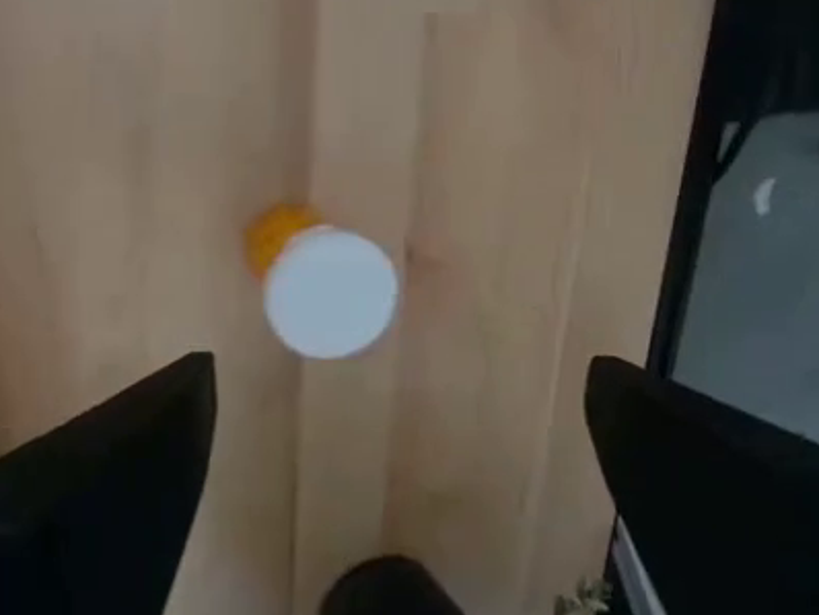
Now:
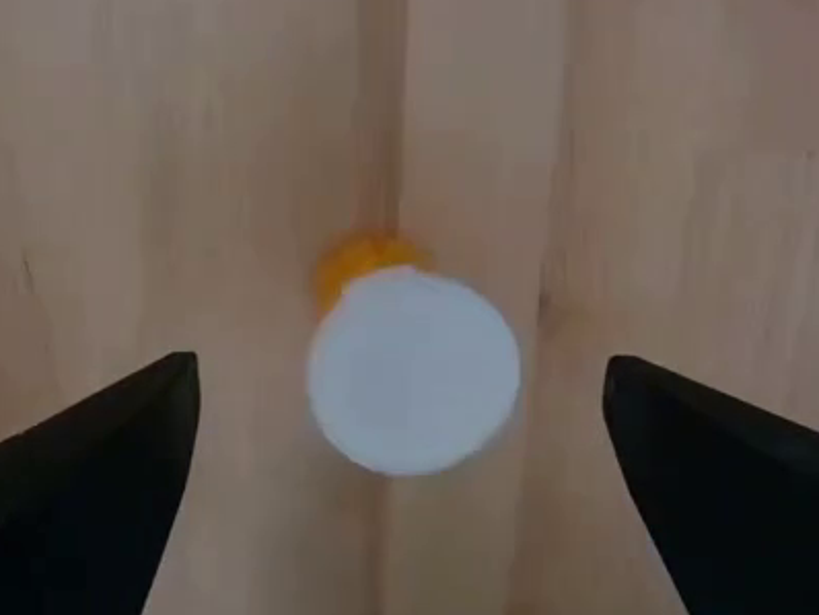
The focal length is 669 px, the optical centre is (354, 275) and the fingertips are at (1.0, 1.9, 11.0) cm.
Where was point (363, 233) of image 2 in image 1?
[283, 205]
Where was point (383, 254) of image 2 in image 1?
[298, 219]
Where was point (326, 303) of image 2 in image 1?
[262, 253]
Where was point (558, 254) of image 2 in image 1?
[418, 221]
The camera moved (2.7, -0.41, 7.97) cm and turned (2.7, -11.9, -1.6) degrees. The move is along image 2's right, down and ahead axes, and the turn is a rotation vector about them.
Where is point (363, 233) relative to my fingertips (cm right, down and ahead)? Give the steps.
Match in image 1: (283, 205)
Lens distortion: small
With the camera's turn undone = (283, 205) rotated by (-2.7, 11.9, 1.6) degrees = (424, 237)
Shift in x = 424 - 363 = 61 px
Pixels from centre = 424 - 354 = 70 px
Depth = (focal length × move right - pixels from centre × move ahead) / shift = (669 × 2.7 - 70 × 7.97) / 61 = (1806.3 - 557.9) / 61 = 1248.4 / 61 = 20.5 cm
Right of the camera = (x - centre x) × depth / focal length = (363 - 354) × 20.5 / 669 = 0.3 cm
Down from the camera = (y - centre y) × depth / focal length = (233 - 275) × 20.5 / 669 = -1.3 cm
Offset = (right, down, depth) - fingertips = (0.3, -1.3, 20.5) - (1.0, 1.9, 11.0) = (-0.7, -3.2, 9.5) cm
If I closed now, would that point be between the fingertips? no
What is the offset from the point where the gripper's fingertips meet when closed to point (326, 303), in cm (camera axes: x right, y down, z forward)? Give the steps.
Match in image 1: (262, 253)
Lens distortion: small
With the camera's turn undone = (262, 253) rotated by (-2.7, 11.9, 1.6) degrees = (402, 284)
Shift in x = 402 - 326 = 76 px
Pixels from centre = 402 - 354 = 48 px
Depth = (focal length × move right - pixels from centre × move ahead) / shift = (669 × 2.7 - 48 × 7.97) / 76 = (1806.3 - 382.56) / 76 = 1423.74 / 76 = 18.7 cm
Right of the camera = (x - centre x) × depth / focal length = (326 - 354) × 18.7 / 669 = -0.8 cm
Down from the camera = (y - centre y) × depth / focal length = (303 - 275) × 18.7 / 669 = 0.8 cm
Offset = (right, down, depth) - fingertips = (-0.8, 0.8, 18.7) - (1.0, 1.9, 11.0) = (-1.8, -1.1, 7.7) cm
If I closed now, would that point be between the fingertips? no
